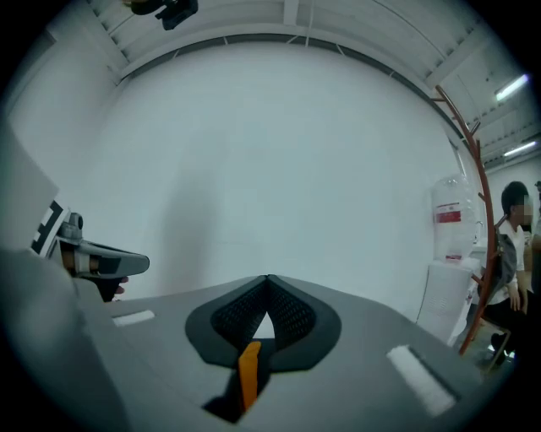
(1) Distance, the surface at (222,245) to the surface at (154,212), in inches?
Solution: 13.0 in.
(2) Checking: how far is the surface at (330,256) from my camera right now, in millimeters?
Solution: 407 mm.
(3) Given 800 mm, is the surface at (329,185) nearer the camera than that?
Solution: Yes.
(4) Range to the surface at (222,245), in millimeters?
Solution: 404 mm.
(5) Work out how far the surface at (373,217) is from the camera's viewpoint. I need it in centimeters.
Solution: 42.8 cm.
